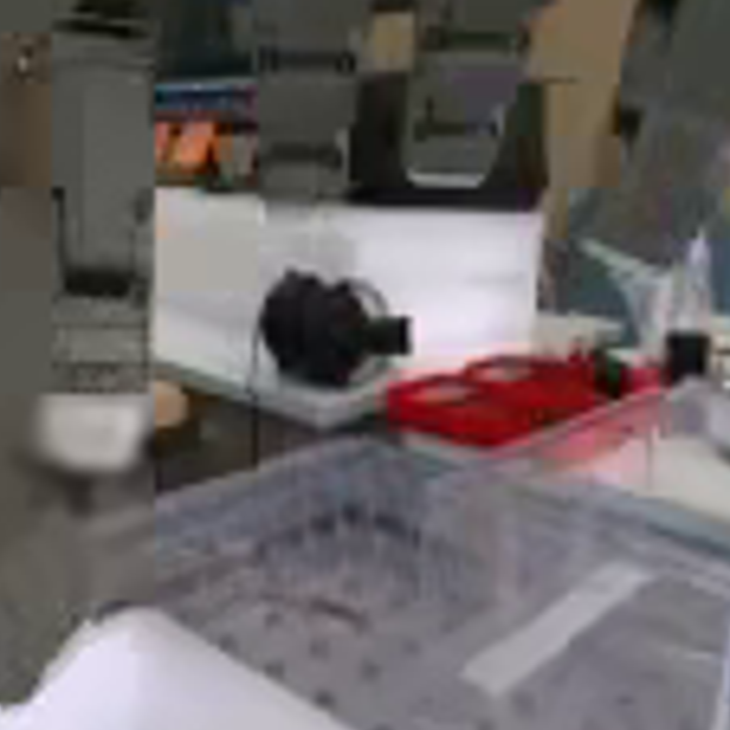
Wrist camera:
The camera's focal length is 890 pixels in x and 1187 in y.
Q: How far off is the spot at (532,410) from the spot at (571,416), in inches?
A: about 1.5 inches
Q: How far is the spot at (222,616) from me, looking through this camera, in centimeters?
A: about 34.0 centimeters
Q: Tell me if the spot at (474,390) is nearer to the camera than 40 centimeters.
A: no
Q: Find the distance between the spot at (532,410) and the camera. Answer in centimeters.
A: about 90.3 centimeters
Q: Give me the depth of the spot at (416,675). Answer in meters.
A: about 0.309 meters
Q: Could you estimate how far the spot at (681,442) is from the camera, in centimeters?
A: about 41.0 centimeters
